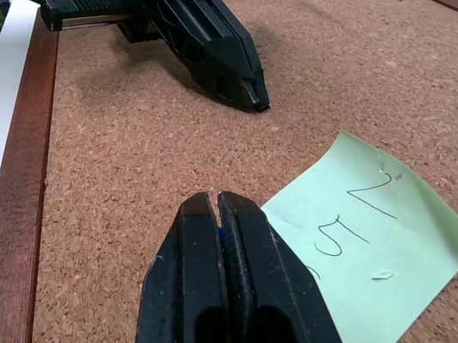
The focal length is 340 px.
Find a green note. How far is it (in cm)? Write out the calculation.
Position in the image: (377, 236)
Edge pixels: (296, 178), (422, 310)
Apparent size = √((422 − 296)² + (310 − 178)²) = 182 px
True size ≈ 5.4 cm
Depth = focal length × true size ÷ apparent size = 340 × 5.4 ÷ 182 = 10.1 cm
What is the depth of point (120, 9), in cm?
17.6
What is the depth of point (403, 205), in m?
0.113
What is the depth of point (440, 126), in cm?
14.0
